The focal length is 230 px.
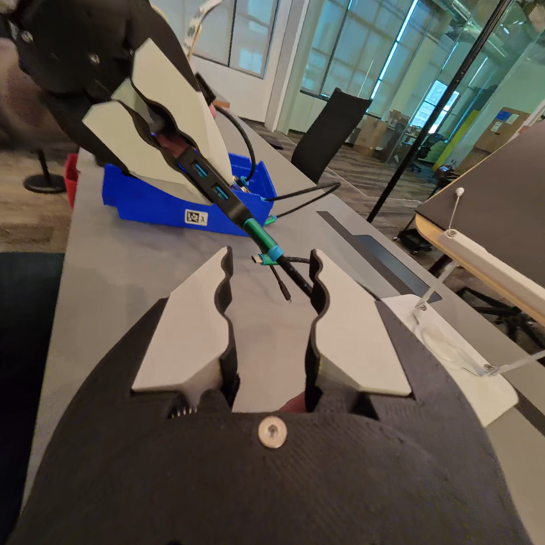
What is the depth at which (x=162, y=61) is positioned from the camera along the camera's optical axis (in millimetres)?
140

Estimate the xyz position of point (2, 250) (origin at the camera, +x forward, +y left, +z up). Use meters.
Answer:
(1.091, 1.276, 0.102)

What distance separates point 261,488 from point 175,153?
229mm

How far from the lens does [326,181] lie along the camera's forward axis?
3407 millimetres

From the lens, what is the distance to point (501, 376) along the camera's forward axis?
39.6 centimetres

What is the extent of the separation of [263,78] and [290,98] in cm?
62.3

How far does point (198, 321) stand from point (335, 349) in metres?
0.05

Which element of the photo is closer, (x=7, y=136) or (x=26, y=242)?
(x=7, y=136)

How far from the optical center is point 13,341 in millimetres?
276

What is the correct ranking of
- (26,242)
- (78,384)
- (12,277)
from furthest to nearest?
(26,242) → (12,277) → (78,384)

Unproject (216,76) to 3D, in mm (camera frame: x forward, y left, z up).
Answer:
(4176, 1000, 3522)

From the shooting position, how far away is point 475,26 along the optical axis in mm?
4162

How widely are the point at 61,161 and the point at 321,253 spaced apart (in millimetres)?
2530

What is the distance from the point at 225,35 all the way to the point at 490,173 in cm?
531.3

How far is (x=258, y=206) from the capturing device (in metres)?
0.45

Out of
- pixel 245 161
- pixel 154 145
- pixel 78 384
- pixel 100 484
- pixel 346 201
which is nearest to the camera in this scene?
pixel 100 484

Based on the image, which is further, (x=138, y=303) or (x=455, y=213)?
(x=455, y=213)

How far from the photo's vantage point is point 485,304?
1984mm

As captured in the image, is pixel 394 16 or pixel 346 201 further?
pixel 394 16

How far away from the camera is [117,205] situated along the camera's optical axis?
40.4 centimetres

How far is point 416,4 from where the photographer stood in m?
4.47

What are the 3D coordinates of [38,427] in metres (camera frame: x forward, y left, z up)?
(0.195, 0.198, -0.132)

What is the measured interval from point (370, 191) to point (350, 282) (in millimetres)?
4004
